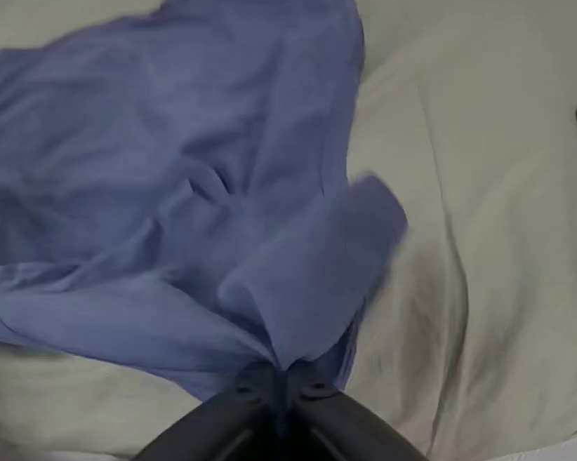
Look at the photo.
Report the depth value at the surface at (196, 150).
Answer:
around 30 centimetres
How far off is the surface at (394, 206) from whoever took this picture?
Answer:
around 25 centimetres
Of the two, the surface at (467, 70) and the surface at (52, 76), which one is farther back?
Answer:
the surface at (52, 76)
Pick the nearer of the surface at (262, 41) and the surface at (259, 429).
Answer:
the surface at (259, 429)
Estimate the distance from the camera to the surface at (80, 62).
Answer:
around 42 centimetres
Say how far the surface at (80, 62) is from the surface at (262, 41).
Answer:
around 24 centimetres
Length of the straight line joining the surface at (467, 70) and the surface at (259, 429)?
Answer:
around 33 centimetres
